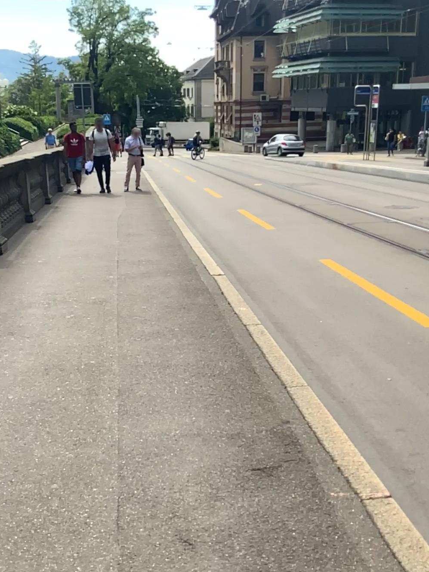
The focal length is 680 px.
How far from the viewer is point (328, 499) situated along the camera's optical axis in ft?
9.23

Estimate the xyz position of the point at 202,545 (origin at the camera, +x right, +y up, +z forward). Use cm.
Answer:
(-5, -95, 248)

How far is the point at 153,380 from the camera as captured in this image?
409cm

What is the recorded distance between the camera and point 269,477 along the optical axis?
3000mm

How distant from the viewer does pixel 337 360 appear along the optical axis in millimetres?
4713

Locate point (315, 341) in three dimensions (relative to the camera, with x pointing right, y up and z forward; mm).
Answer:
(732, -406, 5022)

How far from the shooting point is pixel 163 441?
3307mm

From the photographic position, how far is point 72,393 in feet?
12.6

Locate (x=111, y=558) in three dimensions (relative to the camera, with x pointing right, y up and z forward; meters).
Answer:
(-0.36, -0.96, 2.39)

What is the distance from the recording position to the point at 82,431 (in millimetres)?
3374

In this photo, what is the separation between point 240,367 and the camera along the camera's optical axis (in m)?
4.37

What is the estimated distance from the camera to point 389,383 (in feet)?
14.3
